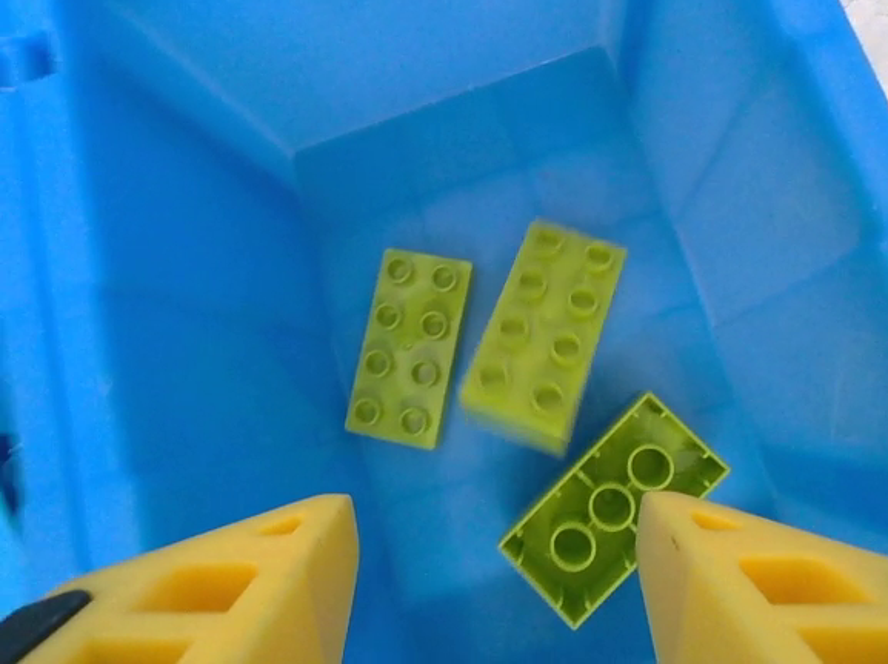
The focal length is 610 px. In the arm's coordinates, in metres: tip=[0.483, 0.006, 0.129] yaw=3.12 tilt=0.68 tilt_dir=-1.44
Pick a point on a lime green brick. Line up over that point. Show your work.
Lime green brick: at (573, 547)
Going straight down, the gripper lands at: (535, 473)
Gap right in the picture ≈ 0.012 m
Gap up in the picture ≈ -0.019 m
Picture right, in the arm's axes = (cos(yaw), sin(yaw)) = (cos(3.12), sin(3.12)) = (-1.000, 0.022)
Picture up, in the arm's axes = (-sin(yaw), cos(yaw)) = (-0.022, -1.000)
Move = gap right × picture right + gap up × picture up = 0.012 × (-1.000, 0.022) + (-0.019) × (-0.022, -1.000) = (-0.012, 0.019) m
Target = tip + move = (0.483, 0.006) + (-0.012, 0.019) = (0.471, 0.025) m
Distance to move = √((-0.012)² + 0.019²) = 0.022 m
Already lined up (within 0.02 m)? 0.022 ≥ 0.02, so no
